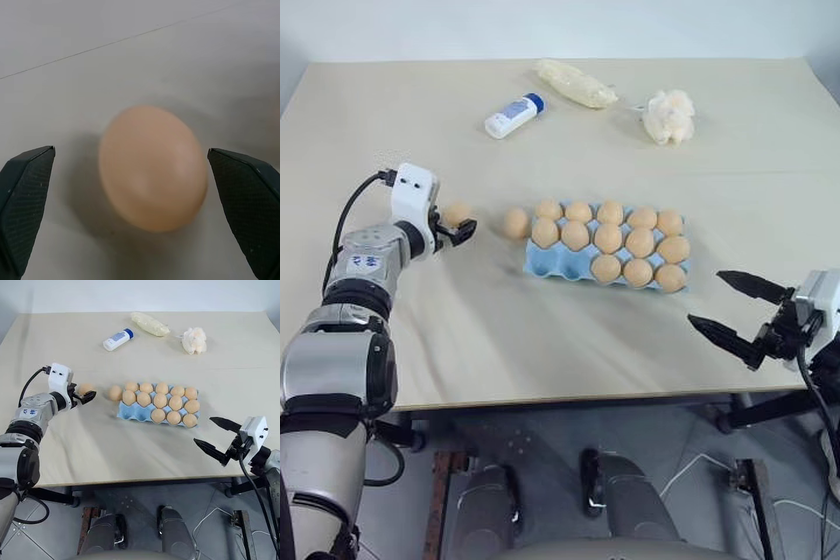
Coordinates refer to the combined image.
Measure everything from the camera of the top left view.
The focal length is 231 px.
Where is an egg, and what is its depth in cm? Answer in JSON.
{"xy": [153, 168], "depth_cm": 8.3}
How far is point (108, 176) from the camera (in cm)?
9.0
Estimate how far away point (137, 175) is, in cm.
8.4
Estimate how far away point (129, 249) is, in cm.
9.3
